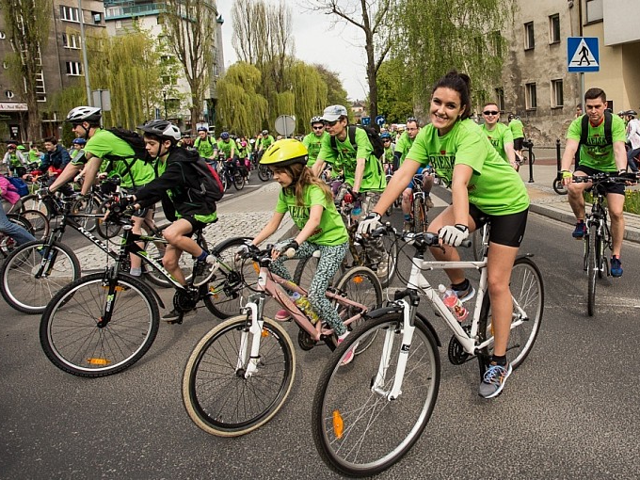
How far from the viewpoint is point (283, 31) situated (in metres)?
55.8

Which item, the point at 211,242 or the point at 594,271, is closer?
the point at 594,271

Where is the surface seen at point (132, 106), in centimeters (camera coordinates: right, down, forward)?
(-1168, -829, 3868)

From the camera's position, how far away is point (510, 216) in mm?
3734

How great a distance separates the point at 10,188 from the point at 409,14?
63.9 ft

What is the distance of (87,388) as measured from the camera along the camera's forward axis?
4254mm

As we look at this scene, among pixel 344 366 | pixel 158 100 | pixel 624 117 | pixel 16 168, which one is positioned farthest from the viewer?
pixel 158 100

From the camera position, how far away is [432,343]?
318cm

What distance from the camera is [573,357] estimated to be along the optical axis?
172 inches

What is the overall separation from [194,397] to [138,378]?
4.12 feet

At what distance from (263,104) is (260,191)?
115ft

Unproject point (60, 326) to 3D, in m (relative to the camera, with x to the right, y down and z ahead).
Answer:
(-1.83, 0.61, 4.38)

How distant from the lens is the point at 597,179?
5.86 m

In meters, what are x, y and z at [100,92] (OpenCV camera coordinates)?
(-7.39, -4.95, 20.90)

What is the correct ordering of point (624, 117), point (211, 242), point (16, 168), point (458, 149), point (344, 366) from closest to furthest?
point (344, 366)
point (458, 149)
point (211, 242)
point (624, 117)
point (16, 168)

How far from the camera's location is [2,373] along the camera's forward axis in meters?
4.60

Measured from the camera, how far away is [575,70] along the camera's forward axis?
1074 cm

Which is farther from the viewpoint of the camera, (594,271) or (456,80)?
(594,271)

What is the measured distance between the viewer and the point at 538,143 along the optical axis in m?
34.5

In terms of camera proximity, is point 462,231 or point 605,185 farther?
point 605,185

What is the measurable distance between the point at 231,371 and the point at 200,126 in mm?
17150

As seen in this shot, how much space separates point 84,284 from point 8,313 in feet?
7.87

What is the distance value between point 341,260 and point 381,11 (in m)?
23.4
